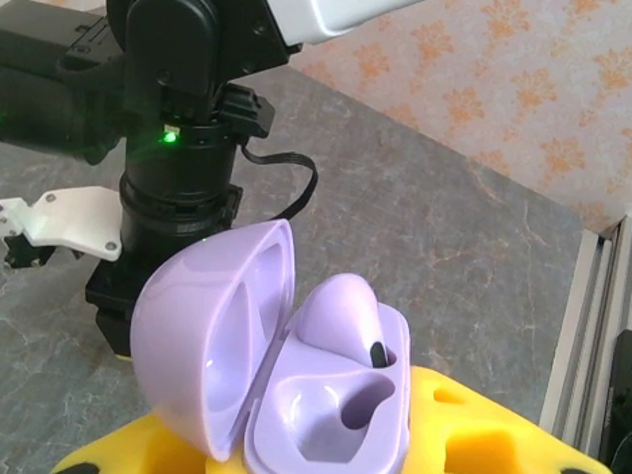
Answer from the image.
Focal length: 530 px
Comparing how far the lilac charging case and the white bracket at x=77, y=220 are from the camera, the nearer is the lilac charging case.
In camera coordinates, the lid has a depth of 6 cm.
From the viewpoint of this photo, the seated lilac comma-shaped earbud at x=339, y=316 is 8 cm away.
